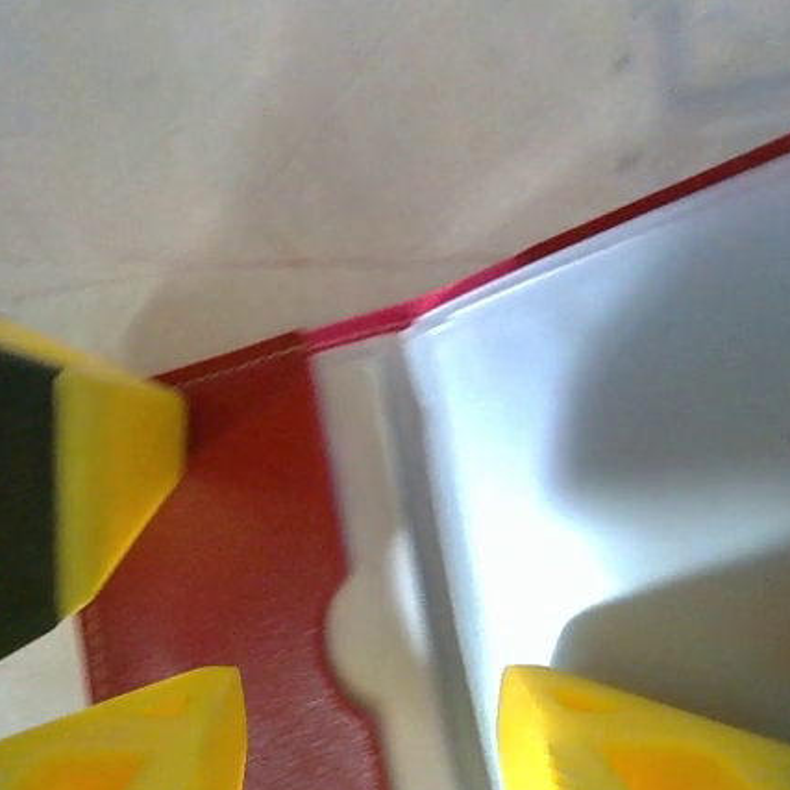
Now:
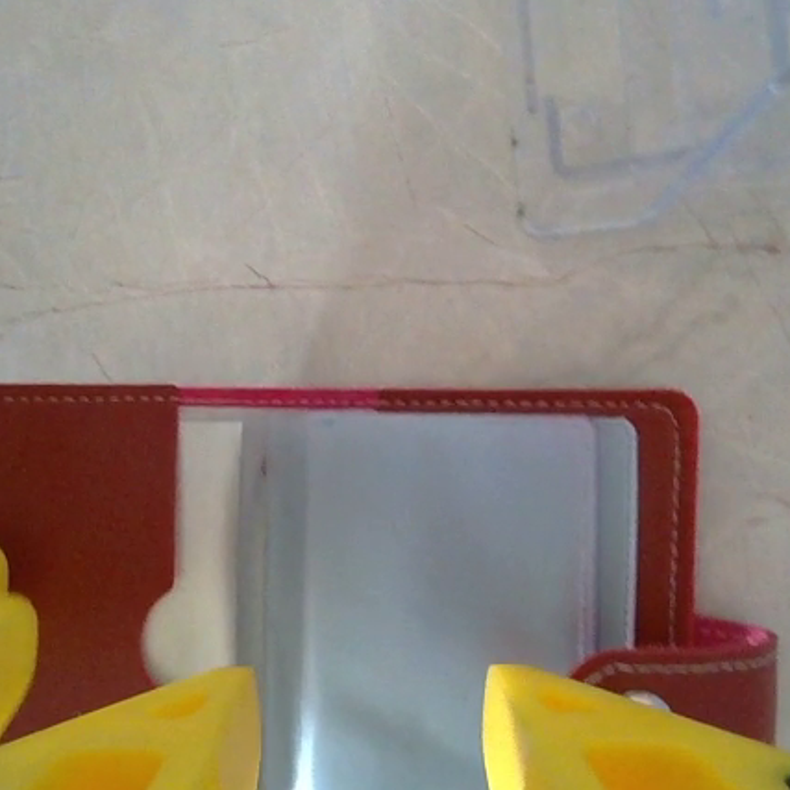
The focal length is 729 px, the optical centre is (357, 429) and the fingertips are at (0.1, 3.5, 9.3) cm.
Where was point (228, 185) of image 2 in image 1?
[252, 135]
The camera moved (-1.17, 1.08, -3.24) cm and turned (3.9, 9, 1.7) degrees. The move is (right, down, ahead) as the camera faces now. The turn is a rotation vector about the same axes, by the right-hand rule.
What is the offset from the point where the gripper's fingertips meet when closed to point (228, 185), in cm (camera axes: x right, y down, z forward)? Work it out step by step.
In image 1: (252, 135)
Lens distortion: small
With the camera's turn undone = (252, 135) rotated by (-3.9, -9, -1.7) degrees = (127, 187)
Disparity in x = 127 - 228 = -101 px
Pixels from centre = 127 - 357 = -230 px
Depth = (focal length * move right - pixels from centre * move ahead) / disparity = (729 * (-1.17) - (-230) * (-3.24)) / (-101) = (-852.93 - 745.2) / (-101) = -1598.13 / (-101) = 15.8 cm
Right of the camera = (x - centre x) * depth / focal length = (228 - 357) * 15.8 / 729 = -2.8 cm
Down from the camera = (y - centre y) * depth / focal length = (185 - 429) * 15.8 / 729 = -5.3 cm
From the fingertips = (right, down, depth) - fingertips = (-2.8, -5.3, 15.8) - (0.1, 3.5, 9.3) = (-2.9, -8.8, 6.5) cm
Between the fingers? no
